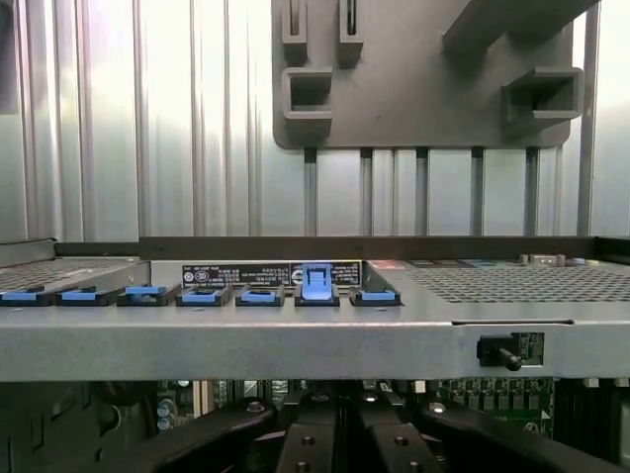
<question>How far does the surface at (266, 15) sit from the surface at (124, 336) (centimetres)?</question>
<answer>Roughly 24.2 centimetres in a straight line.</answer>
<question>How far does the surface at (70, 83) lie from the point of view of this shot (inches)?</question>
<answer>Looks like 10.5 inches.</answer>
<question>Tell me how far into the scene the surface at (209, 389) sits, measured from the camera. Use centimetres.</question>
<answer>It's roughly 25.5 centimetres from the lens.</answer>
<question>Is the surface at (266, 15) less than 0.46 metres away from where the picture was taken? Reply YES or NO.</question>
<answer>YES.</answer>
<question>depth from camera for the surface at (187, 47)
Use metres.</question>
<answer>I'd say 0.268 metres.</answer>
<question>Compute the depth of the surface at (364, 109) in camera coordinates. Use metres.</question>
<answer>Around 0.269 metres.</answer>
